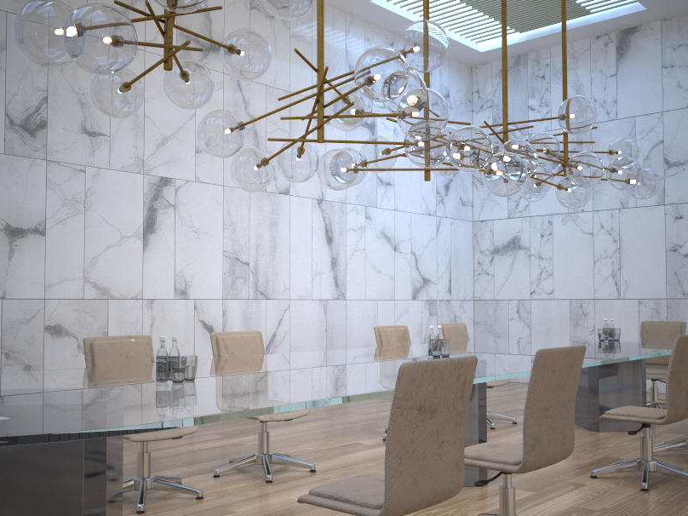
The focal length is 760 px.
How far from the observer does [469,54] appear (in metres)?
11.6

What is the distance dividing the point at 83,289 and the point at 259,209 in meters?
2.34

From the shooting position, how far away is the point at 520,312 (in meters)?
11.4

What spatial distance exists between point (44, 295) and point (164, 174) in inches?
69.2

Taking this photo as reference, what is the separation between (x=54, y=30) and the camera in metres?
3.12

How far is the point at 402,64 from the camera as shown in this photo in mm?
3806

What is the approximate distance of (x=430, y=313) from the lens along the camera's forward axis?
36.3 ft

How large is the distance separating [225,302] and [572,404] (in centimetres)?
516

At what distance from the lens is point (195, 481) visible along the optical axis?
16.8 feet

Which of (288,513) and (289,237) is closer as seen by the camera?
(288,513)

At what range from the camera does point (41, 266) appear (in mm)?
6783

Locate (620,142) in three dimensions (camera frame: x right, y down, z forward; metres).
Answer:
(2.54, -1.06, 6.91)

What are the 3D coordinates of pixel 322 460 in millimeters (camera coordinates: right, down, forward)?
(-166, 1553, 5776)

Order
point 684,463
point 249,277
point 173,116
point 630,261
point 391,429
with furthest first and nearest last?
1. point 630,261
2. point 249,277
3. point 173,116
4. point 684,463
5. point 391,429

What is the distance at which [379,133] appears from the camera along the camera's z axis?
10.4 meters

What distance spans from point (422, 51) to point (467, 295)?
803 cm

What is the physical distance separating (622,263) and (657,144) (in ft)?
5.45

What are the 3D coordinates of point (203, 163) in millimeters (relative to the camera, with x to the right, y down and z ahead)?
(-1511, -1018, 8151)

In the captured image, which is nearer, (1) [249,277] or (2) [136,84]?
(2) [136,84]

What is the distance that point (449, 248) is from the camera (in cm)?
1149

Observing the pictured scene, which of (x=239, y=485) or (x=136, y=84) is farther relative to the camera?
(x=239, y=485)

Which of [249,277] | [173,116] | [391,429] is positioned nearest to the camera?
[391,429]

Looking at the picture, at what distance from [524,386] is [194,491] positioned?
714 cm
